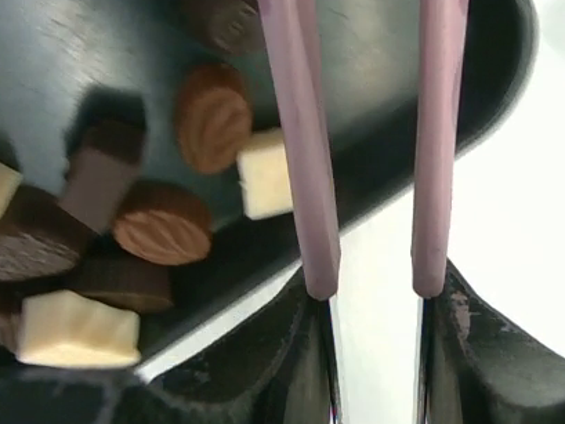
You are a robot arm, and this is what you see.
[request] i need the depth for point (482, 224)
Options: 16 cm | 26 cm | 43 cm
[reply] 26 cm
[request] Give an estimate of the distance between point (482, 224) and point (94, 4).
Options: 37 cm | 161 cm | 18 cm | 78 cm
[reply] 18 cm
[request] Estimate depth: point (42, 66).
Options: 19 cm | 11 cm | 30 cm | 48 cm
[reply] 19 cm
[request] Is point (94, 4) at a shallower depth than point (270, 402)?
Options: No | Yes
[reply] No
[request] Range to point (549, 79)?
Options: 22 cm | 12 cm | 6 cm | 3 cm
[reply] 22 cm
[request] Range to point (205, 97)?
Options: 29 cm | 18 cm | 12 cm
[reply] 18 cm
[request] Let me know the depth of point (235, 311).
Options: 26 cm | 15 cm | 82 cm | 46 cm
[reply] 26 cm
